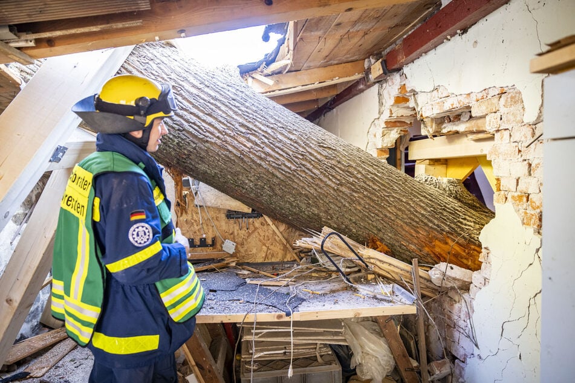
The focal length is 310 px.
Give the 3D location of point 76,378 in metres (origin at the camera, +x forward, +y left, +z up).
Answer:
(2.20, 1.50, -1.33)

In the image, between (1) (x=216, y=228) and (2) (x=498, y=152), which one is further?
(1) (x=216, y=228)

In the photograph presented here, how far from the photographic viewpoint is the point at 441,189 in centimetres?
274

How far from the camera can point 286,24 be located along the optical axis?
2.56 m

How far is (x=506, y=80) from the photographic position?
170 cm

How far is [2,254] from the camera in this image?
253cm

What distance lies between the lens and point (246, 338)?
2133 mm

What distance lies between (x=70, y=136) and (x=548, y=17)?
2.44 meters

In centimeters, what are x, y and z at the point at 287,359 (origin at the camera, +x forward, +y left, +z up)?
(231, 0, -126)

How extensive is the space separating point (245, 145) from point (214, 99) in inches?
15.1

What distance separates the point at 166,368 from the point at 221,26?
147cm

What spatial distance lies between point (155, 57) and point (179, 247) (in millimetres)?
1470

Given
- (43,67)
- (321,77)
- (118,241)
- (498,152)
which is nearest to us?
(118,241)

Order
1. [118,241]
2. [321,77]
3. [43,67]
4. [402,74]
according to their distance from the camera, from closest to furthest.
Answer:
[118,241], [43,67], [402,74], [321,77]

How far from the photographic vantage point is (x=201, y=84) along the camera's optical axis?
2121 mm

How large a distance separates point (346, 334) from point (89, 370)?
1.92 m

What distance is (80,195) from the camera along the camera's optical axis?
3.83 ft

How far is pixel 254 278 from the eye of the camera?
97.7 inches

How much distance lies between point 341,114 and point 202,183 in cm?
265

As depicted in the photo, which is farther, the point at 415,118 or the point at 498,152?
the point at 415,118

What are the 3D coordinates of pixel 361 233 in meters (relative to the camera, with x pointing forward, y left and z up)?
(2.40, -0.57, -0.33)

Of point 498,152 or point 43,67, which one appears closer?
point 43,67

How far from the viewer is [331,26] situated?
248cm
